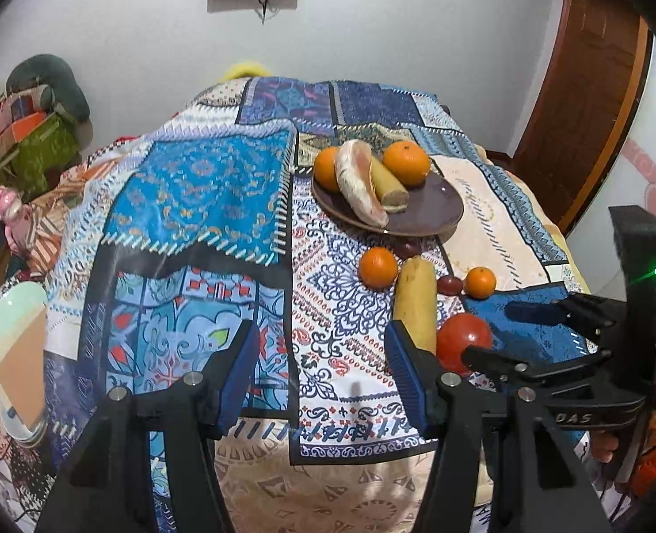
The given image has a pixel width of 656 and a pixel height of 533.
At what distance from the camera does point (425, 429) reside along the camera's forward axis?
0.212 feet

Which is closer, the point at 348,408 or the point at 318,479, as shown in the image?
the point at 318,479

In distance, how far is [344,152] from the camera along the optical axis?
27.1 centimetres

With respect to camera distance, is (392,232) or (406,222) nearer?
(392,232)

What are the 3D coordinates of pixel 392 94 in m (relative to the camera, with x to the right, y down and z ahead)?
(0.166, -0.432, 0.574)

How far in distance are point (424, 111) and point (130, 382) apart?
0.743 meters

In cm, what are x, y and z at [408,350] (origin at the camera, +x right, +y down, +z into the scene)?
(3.0, 3.1, 9.5)

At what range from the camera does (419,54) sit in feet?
3.662

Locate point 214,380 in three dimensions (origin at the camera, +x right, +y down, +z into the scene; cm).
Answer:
(-3.6, 3.6, 7.6)

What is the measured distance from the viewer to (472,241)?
306 millimetres

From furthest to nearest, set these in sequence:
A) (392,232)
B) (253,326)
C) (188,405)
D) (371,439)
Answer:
1. (392,232)
2. (371,439)
3. (253,326)
4. (188,405)

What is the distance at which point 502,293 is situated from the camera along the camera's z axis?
26.3 centimetres

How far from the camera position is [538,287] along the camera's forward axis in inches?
10.70

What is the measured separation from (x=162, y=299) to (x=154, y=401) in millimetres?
182

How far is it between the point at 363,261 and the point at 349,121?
394 millimetres

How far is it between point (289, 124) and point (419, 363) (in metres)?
0.434

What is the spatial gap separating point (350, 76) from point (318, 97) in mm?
890

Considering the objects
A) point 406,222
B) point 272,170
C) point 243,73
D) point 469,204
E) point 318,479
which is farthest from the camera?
point 243,73

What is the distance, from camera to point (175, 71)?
0.891 meters

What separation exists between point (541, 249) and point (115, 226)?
1.823ft

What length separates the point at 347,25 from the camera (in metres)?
0.935

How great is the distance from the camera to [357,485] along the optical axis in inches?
5.23
